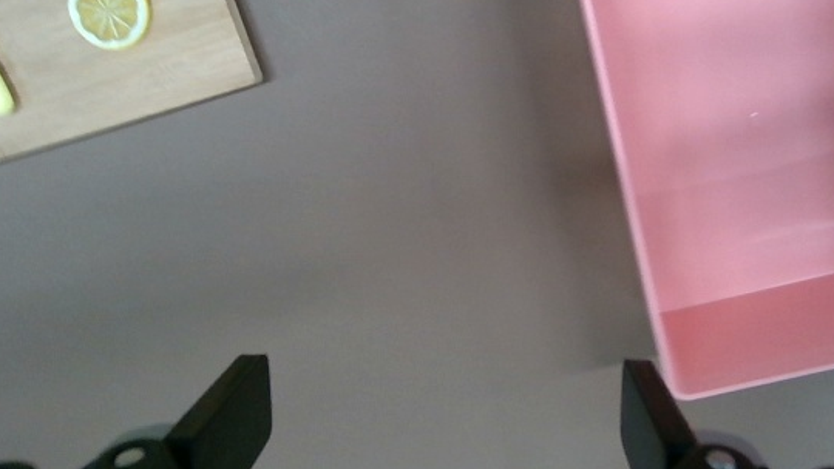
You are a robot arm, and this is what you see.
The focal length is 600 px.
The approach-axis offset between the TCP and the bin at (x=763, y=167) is 31 cm.
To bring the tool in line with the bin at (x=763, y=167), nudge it right.
